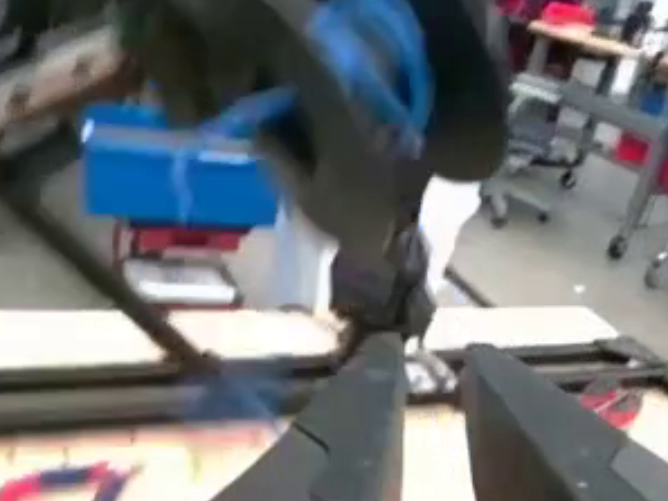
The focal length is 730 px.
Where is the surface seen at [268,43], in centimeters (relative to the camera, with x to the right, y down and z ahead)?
(-1.5, -4.9, 17.2)

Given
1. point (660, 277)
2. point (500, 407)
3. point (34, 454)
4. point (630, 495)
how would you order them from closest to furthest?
1. point (630, 495)
2. point (500, 407)
3. point (34, 454)
4. point (660, 277)

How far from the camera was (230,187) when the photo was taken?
198.9 centimetres

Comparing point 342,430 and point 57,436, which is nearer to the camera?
point 342,430

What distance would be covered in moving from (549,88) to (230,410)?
333.0 centimetres

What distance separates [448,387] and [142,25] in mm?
554

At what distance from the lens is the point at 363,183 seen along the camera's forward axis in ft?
0.503

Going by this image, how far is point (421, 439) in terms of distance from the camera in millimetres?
645

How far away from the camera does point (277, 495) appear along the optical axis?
62 mm

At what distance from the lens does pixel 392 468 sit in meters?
0.072

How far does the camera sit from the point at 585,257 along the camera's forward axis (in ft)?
11.099

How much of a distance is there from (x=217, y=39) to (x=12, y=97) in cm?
5.9

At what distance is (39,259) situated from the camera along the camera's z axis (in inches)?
91.48

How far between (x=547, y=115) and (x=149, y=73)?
3738 millimetres

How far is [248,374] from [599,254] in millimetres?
3112

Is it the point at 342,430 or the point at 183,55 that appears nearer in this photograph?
the point at 342,430

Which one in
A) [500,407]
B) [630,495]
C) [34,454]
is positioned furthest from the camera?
[34,454]

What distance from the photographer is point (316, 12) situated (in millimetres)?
168

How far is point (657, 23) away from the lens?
126.45 inches

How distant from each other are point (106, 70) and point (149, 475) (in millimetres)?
405

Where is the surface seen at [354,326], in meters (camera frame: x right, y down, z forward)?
(0.019, 0.070, 0.670)

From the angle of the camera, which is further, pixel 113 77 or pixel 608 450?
pixel 113 77

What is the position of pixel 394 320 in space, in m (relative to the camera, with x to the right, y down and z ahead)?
(0.054, 0.062, 0.644)
